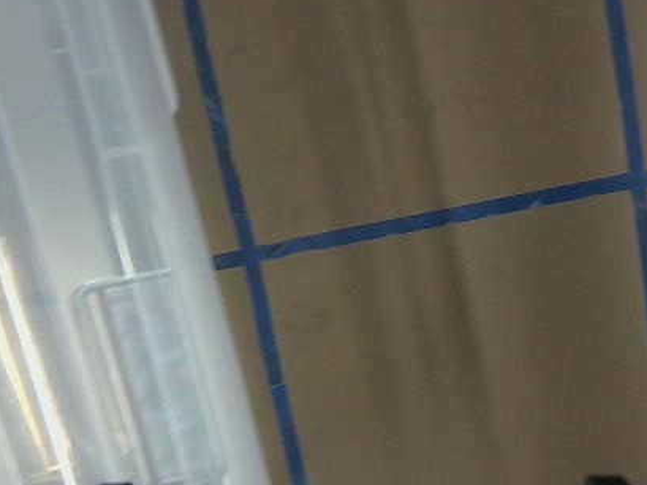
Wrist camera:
Prompt: depth from camera for the spot at x=582, y=422
Response: 18.5 inches

Prompt: The spot at x=500, y=354 and the spot at x=560, y=255: distance?
Response: 2.8 inches

Prompt: Work out how far the spot at x=560, y=255 is from the camera's viewpoint.
Response: 17.7 inches

Prompt: i need the depth for the spot at x=500, y=354
Response: 18.1 inches

Prompt: How much distance separates the camera from the spot at x=646, y=59?
Response: 16.9 inches

Prompt: How far do you reckon the spot at x=641, y=40 is from the spot at x=519, y=362?
Response: 8.1 inches

Prompt: Depth to the spot at x=519, y=362, please.
Response: 18.1 inches

